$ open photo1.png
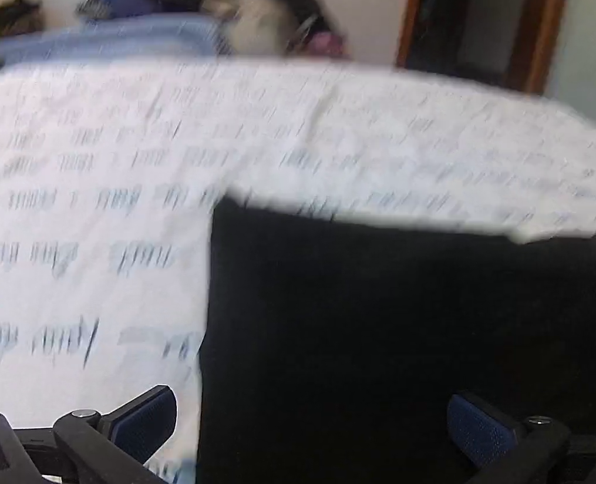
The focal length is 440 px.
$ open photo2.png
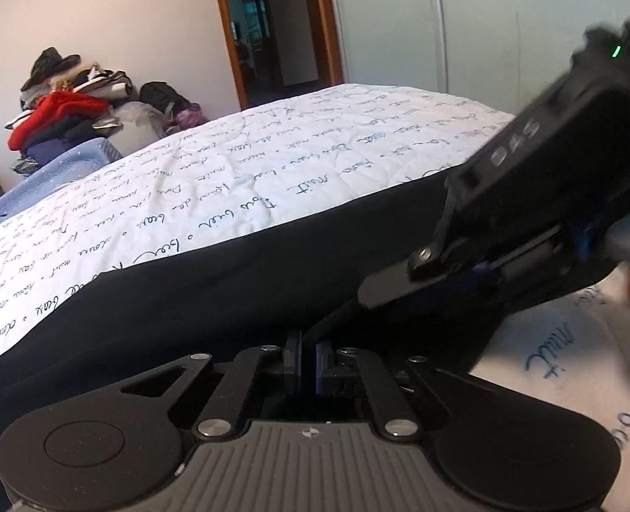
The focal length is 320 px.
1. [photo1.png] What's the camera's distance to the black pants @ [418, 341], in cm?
20.9
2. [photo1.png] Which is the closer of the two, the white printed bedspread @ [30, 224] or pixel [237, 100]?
white printed bedspread @ [30, 224]
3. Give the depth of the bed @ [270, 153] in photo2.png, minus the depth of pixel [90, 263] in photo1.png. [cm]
16.0
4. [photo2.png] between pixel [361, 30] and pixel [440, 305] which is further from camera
pixel [361, 30]
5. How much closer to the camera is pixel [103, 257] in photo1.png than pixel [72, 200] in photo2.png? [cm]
20.0
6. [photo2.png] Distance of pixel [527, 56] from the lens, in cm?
53.5
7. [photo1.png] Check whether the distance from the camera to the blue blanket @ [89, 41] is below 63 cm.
No.
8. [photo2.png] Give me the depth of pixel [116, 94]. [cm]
158.2
